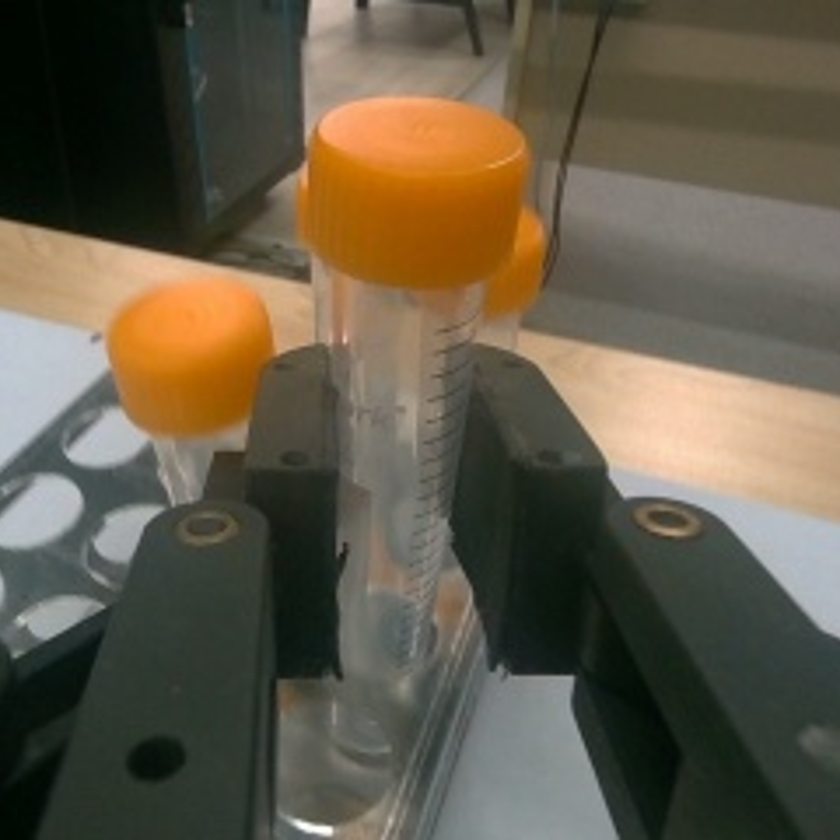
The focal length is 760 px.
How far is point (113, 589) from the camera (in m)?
0.22
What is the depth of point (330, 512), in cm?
7.4
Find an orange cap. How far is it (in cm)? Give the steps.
Position in the image: (194, 330)
Endpoints: (118, 376), (271, 338)
Size in the image = sqrt((271 - 118)^2 + (376 - 338)^2) = 158 px
Physical size ≈ 2.0 cm
Depth = focal length * physical size / size in the image = 760 * 2.0 / 158 = 9.6 cm
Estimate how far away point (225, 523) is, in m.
0.07
